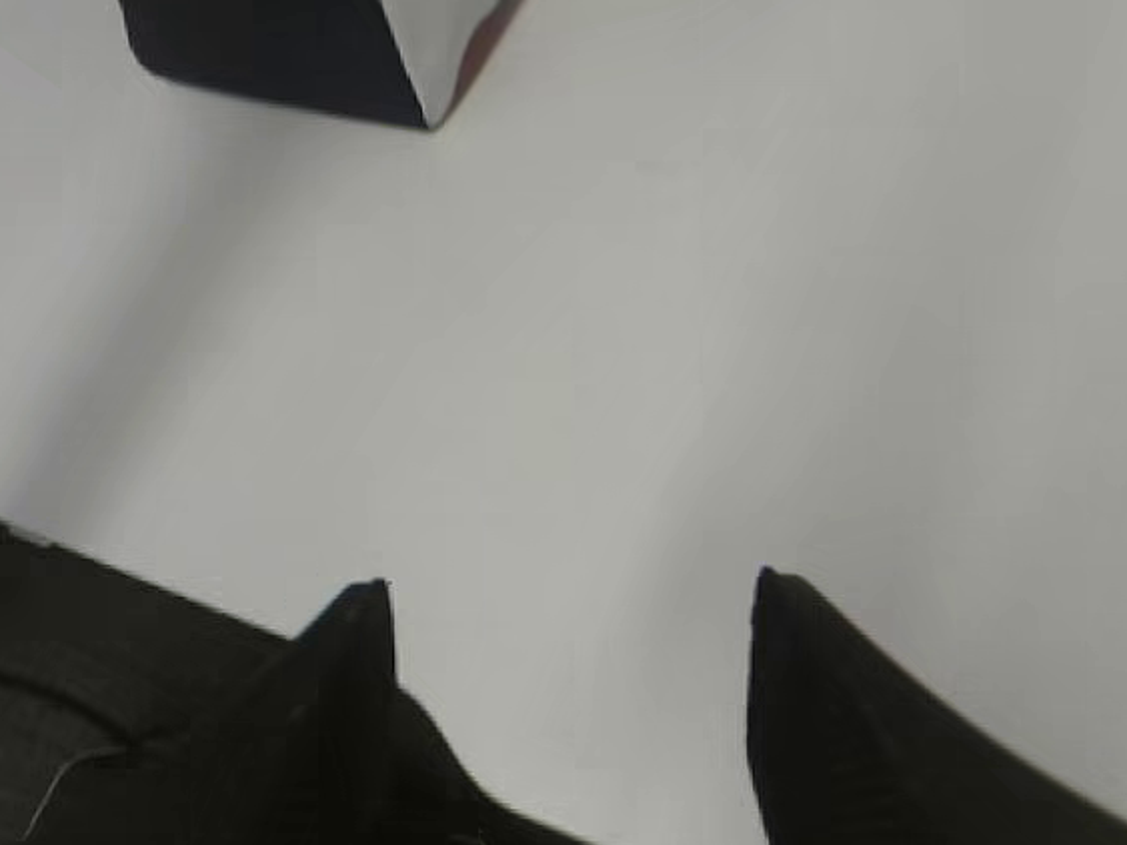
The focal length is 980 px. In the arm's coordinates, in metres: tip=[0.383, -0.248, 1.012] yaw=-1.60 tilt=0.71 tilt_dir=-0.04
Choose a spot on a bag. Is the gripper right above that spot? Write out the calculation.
Bag: at (295, 53)
Going straight down, the gripper lands at: (555, 703)
Error right in the image ≈ -0.101 m
Error up in the image ≈ 0.250 m
Image right, in the arm's axes = (cos(yaw), sin(yaw)) = (cos(-1.60), sin(-1.60)) = (-0.029, -1.000)
Image up, in the arm's axes = (-sin(yaw), cos(yaw)) = (1.000, -0.029)
Move = error right · image right + error up · image up = -0.101 · (-0.029, -1.000) + 0.250 · (1.000, -0.029) = (0.253, 0.094) m
Goal = tip + move = (0.383, -0.248) + (0.253, 0.094) = (0.636, -0.154) m
Distance to move = √(0.253² + 0.094²) = 0.270 m
Lined up (within 0.02 m)? 0.270 ≥ 0.02, so no
